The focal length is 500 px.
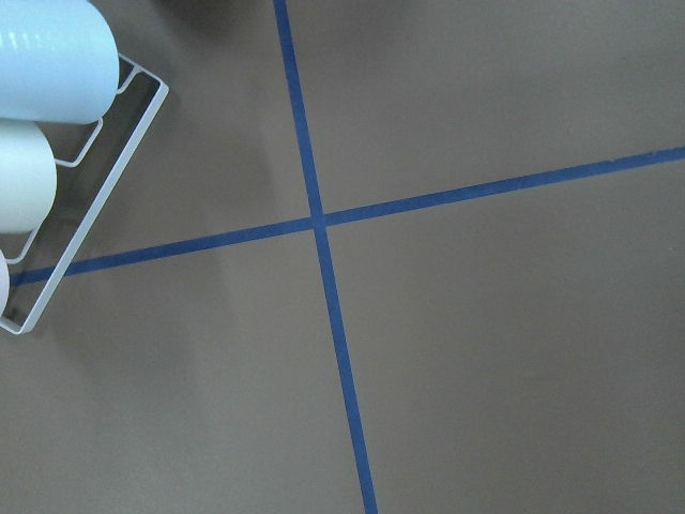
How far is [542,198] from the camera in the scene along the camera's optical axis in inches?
15.55

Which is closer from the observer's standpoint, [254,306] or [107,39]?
[107,39]

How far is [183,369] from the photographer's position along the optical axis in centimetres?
39.2

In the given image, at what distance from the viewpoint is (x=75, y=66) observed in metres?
0.252

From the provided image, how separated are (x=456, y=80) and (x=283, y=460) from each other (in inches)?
13.00

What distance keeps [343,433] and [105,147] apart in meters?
0.293

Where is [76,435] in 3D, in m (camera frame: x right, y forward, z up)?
(-0.209, 0.390, -0.138)

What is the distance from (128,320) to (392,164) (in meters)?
0.242

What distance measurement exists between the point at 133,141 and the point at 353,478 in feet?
1.037

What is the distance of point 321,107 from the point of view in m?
0.397

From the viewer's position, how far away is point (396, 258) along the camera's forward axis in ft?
1.294

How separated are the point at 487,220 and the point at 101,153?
310 millimetres

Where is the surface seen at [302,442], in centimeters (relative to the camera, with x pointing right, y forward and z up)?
(-3.2, 39.0, -14.3)

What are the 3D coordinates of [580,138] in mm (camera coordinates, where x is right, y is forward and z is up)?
(189, 396, 97)

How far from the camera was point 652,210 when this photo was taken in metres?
0.395

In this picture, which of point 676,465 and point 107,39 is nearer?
point 107,39

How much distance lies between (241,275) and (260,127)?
0.389 ft

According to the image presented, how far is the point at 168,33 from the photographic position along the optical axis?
1.303 ft

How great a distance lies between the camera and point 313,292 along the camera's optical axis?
0.394 m

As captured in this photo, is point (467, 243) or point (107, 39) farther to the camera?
point (467, 243)

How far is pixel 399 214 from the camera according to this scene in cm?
39.5
